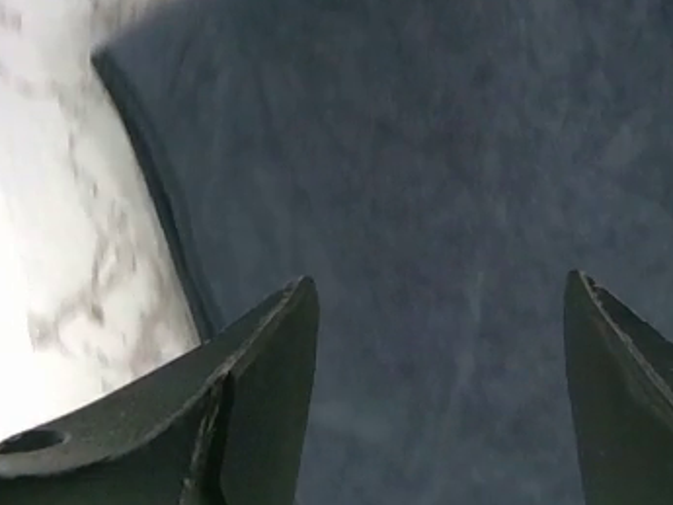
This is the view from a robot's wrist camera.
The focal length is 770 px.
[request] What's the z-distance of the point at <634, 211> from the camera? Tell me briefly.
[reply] Close to 34.2 centimetres.
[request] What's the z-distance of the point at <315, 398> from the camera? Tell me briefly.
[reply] Close to 31.7 centimetres.
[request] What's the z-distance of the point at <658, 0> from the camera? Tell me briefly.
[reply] Close to 32.0 centimetres.
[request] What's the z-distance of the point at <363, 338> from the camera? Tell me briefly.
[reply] Close to 31.6 centimetres.
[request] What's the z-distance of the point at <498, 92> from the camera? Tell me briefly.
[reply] Close to 31.2 centimetres.
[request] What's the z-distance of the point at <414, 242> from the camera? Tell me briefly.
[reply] Close to 31.4 centimetres.
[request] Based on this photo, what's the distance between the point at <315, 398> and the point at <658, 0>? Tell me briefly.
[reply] The distance is about 22.9 centimetres.
